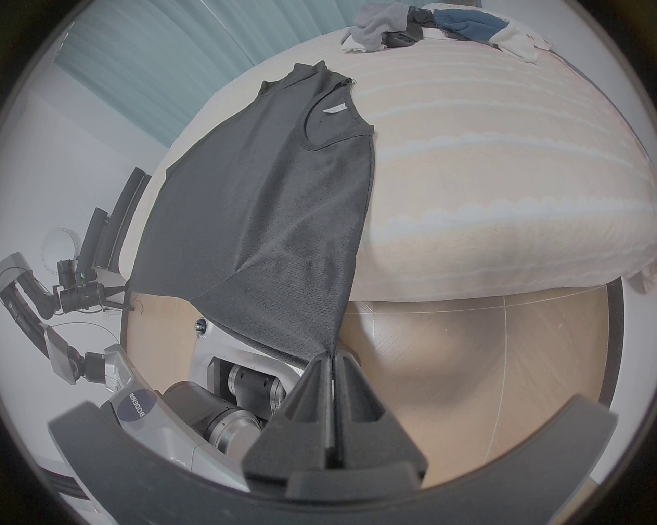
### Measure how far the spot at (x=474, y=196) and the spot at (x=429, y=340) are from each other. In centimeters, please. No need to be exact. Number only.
45

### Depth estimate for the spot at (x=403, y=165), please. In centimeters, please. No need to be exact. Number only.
14

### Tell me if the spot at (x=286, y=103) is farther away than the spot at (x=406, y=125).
Yes.

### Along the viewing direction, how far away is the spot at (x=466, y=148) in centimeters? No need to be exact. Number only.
12

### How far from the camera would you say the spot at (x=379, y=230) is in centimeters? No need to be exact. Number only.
14

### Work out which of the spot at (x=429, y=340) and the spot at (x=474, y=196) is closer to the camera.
spot at (x=474, y=196)

